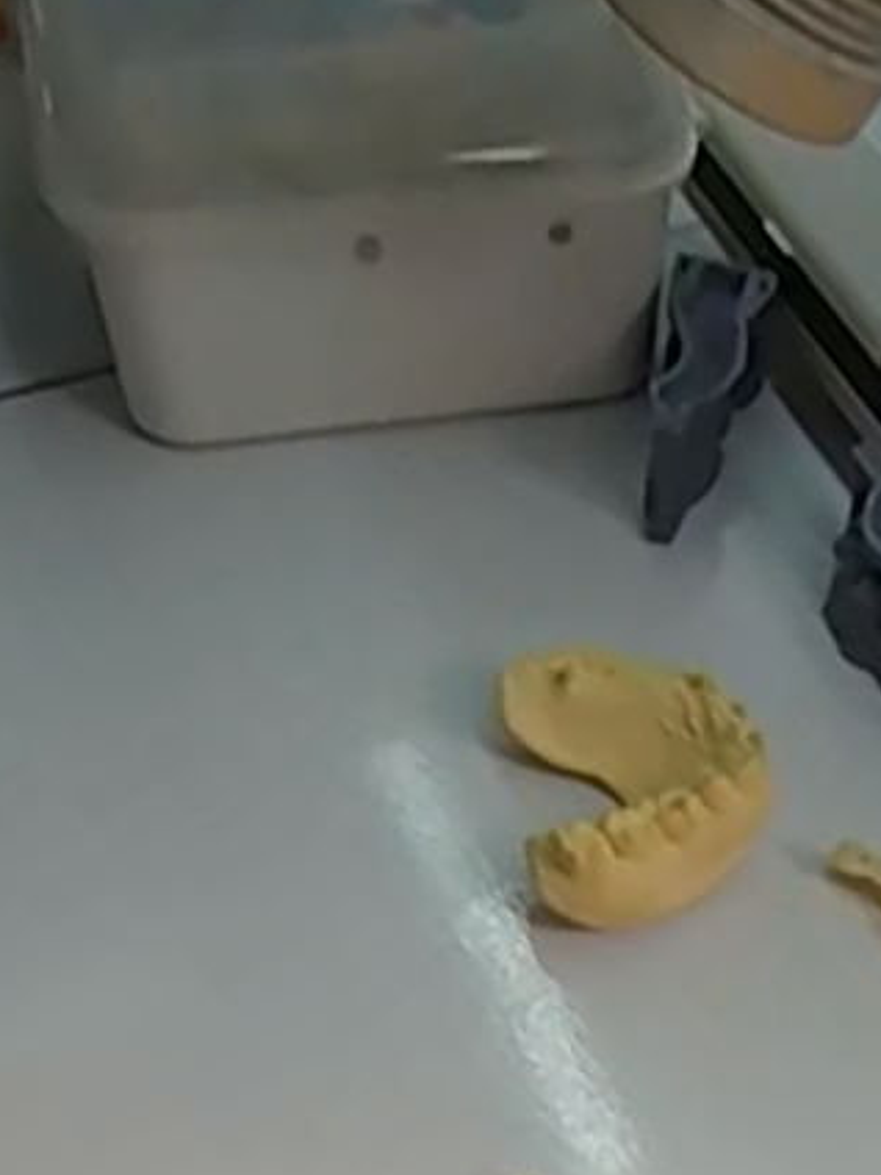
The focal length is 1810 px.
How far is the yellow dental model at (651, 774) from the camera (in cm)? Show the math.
Edge pixels: (622, 654), (622, 932)
Real span ~ 6.0 cm
Apparent span = 932 - 654 = 278 px
Distance = focal length * real span / apparent span = 1810 * 6.0 / 278 = 39.1 cm
